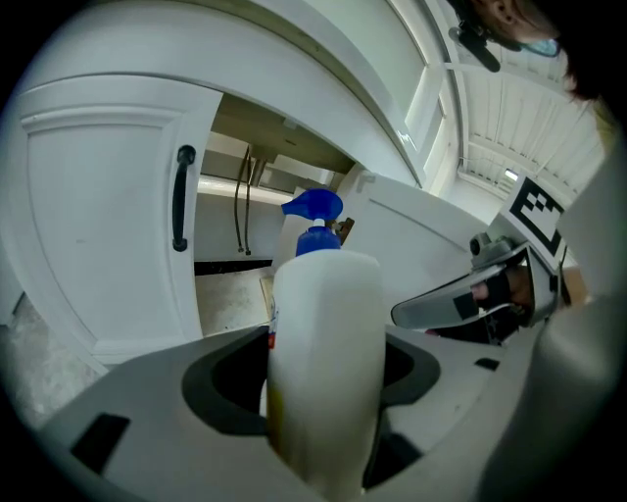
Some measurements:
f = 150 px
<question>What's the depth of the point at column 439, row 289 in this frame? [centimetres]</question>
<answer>9.4 centimetres.</answer>
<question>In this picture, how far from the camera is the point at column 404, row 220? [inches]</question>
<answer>Approximately 8.8 inches.</answer>
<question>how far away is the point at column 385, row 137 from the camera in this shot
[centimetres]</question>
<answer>Maybe 24.2 centimetres.</answer>
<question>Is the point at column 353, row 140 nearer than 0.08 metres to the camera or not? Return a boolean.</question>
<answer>false</answer>
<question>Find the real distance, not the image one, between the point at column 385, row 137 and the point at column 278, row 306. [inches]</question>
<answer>Just about 13.9 inches.</answer>
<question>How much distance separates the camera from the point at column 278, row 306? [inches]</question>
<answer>Roughly 3.5 inches.</answer>
